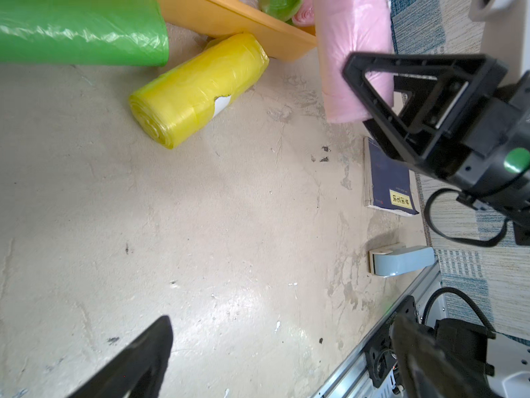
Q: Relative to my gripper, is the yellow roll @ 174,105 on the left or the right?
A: For the yellow roll @ 174,105, it's left.
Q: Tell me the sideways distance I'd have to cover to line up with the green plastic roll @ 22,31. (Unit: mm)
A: About 152 millimeters left, I think.
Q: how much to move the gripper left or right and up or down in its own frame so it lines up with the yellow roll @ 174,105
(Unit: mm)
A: Go 85 millimeters left and 67 millimeters up.
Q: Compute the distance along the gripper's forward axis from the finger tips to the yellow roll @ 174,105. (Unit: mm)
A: The yellow roll @ 174,105 is 125 millimeters ahead.
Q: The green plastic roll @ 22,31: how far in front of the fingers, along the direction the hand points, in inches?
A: Around 3.7 inches forward.
